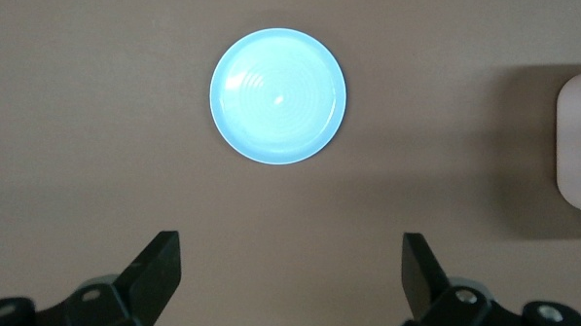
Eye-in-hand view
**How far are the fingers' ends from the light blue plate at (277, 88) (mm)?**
I estimate 374mm.

